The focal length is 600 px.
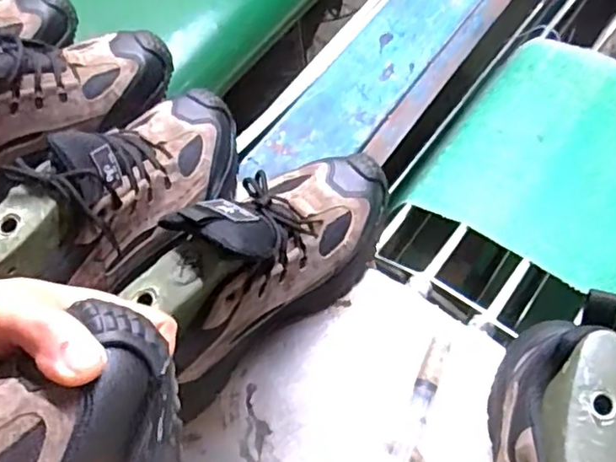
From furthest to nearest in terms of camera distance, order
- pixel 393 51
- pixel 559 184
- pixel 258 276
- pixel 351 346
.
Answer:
pixel 393 51 → pixel 559 184 → pixel 351 346 → pixel 258 276

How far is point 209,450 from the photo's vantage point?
0.516m

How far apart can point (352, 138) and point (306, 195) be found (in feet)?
0.547

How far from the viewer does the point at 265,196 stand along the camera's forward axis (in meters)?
0.473

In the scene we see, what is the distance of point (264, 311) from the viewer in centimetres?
47.9

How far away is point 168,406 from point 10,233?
0.233 metres

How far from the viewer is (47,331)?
265 millimetres

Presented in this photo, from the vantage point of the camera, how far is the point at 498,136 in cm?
68.6

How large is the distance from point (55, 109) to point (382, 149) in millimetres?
329

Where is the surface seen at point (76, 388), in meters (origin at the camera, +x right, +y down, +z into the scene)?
(-0.100, 0.068, 0.263)

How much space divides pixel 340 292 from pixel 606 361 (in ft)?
0.819

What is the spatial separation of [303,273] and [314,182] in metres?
0.087

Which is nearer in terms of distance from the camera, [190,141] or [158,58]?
[190,141]

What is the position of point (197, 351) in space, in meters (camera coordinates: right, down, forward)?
(-0.081, 0.089, 0.445)

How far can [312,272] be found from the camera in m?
0.502

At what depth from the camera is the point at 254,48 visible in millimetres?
842

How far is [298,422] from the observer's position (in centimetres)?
51.7

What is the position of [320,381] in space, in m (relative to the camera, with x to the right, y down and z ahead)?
(0.011, 0.133, 0.534)

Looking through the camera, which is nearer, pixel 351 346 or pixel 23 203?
pixel 23 203

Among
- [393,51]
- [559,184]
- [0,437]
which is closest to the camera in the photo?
[0,437]

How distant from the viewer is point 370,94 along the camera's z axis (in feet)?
2.271

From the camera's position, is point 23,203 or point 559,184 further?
point 559,184

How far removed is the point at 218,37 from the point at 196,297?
0.452m
